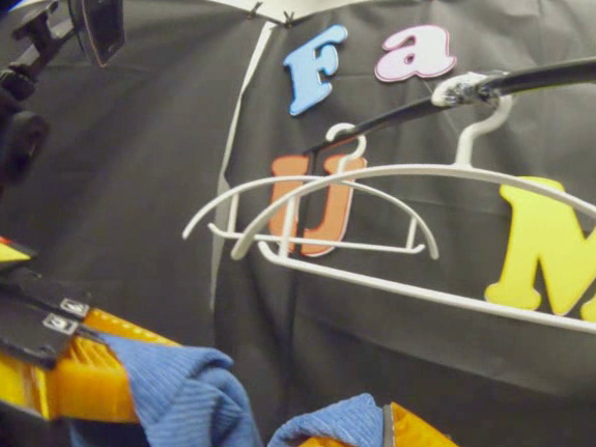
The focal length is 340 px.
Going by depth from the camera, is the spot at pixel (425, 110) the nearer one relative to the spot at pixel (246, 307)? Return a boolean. true
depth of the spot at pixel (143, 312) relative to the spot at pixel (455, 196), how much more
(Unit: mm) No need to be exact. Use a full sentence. Behind the spot at pixel (455, 196), at a greater camera distance, sits the spot at pixel (143, 312), by 247 millimetres.
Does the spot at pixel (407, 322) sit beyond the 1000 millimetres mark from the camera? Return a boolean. false
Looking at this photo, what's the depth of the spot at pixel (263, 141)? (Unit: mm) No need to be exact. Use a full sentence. Relative to the camera, the spot at pixel (263, 141) sits at a depth of 931 millimetres.
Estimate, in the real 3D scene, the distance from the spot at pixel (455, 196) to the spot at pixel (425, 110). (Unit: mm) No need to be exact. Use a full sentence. The distance of the spot at pixel (455, 196) from the spot at pixel (425, 110) is about 416 millimetres.
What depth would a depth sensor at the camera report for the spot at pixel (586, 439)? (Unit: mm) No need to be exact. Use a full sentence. The spot at pixel (586, 439) appears at a camera distance of 341 millimetres.
